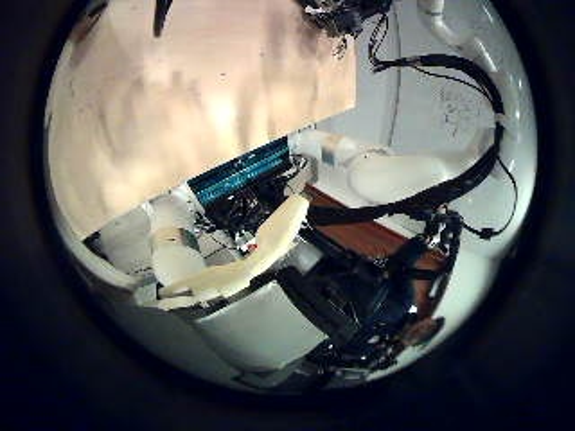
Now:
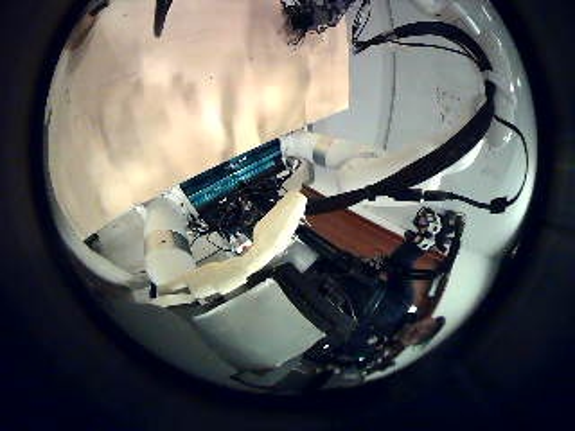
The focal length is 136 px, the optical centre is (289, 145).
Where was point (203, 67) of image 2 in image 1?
[213, 64]
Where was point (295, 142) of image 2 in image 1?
[303, 140]
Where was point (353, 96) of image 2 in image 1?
[359, 95]
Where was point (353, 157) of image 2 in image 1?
[360, 154]
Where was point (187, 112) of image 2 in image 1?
[197, 109]
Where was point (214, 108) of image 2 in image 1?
[224, 105]
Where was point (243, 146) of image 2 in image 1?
[252, 144]
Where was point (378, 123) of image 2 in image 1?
[383, 122]
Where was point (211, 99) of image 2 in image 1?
[220, 96]
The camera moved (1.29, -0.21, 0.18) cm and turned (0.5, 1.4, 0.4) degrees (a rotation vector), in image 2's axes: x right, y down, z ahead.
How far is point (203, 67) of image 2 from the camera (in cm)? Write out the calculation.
Same point in image 1: (213, 64)
Lens distortion: too large to triangulate
Depth by eye ≈ 20.5 cm
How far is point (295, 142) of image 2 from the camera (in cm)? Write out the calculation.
Same point in image 1: (303, 140)
Lens distortion: small
Without the rotation = (303, 140) rotated by (-0.5, -1.4, -0.4) degrees = (300, 141)
Shift in x = 300 - 295 = 5 px, too small to triangulate
Depth by eye ≈ 44.2 cm
